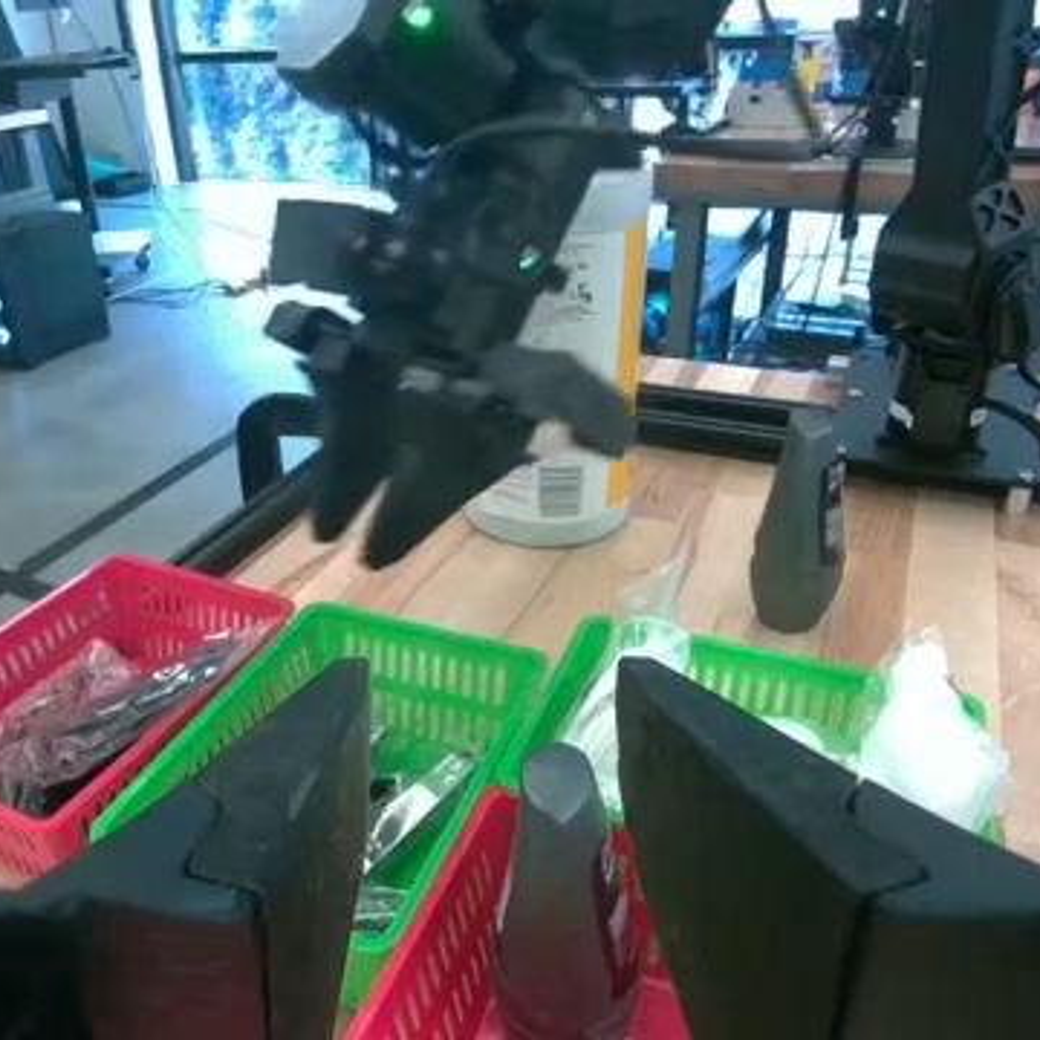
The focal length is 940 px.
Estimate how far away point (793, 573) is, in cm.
46.0
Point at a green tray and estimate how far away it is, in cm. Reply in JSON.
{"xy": [457, 683], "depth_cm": 39.8}
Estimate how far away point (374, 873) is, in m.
0.343
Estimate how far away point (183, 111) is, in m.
5.258
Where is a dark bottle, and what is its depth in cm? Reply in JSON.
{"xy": [567, 949], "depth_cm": 24.7}
